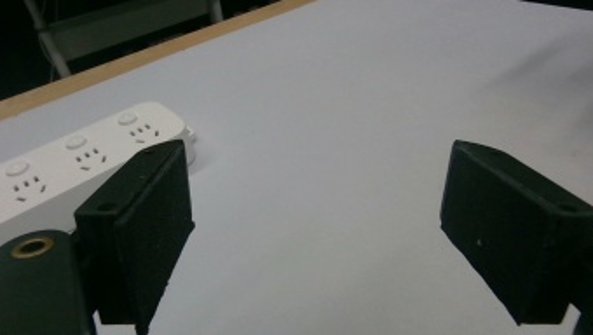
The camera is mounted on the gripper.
> The strip seen at (x=25, y=182) or pixel (x=489, y=199), which one's closer? Tell me briefly.
That's pixel (x=489, y=199).
> Pixel (x=0, y=63) is further than pixel (x=182, y=107) by how much (m)? Tell me briefly.
By about 1.044 m.
> Which is closer to the camera if you compare pixel (x=51, y=74) and pixel (x=290, y=35)? Tell me briefly.
Pixel (x=290, y=35) is in front.
> Out of pixel (x=40, y=49) and pixel (x=262, y=222), which one is the farther away? Tell me briefly.
Pixel (x=40, y=49) is more distant.
> Estimate the true distance between the strip seen at (x=25, y=182) and pixel (x=51, y=74). In m, please. Tell me briefly.
I get 1.569 m.
